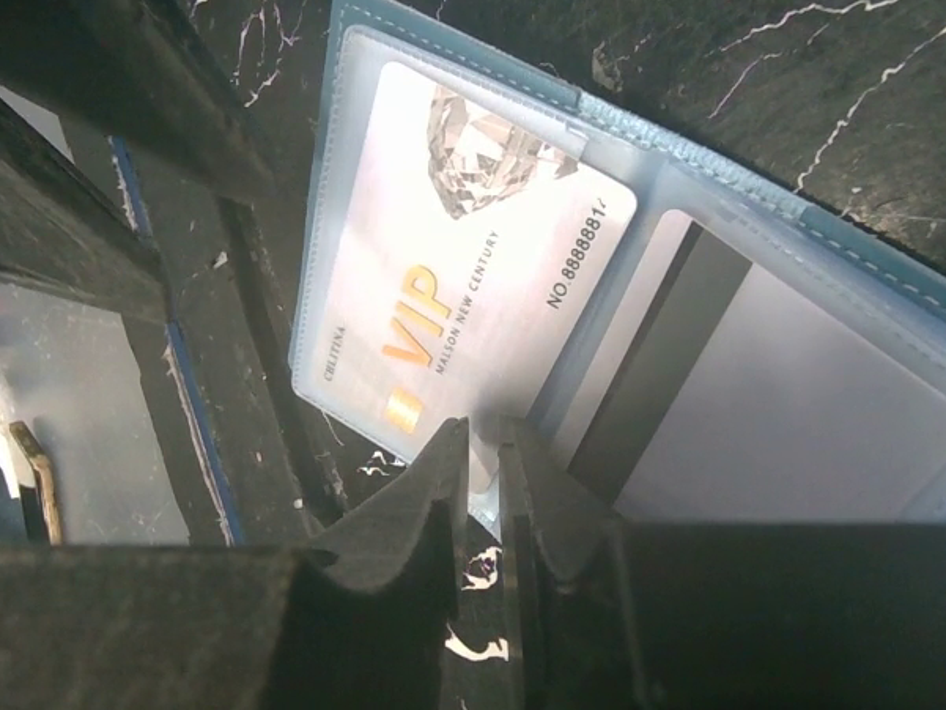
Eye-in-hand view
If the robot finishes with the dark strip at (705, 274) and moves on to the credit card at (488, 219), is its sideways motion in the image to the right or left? Left
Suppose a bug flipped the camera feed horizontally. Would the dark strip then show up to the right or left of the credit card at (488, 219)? Left
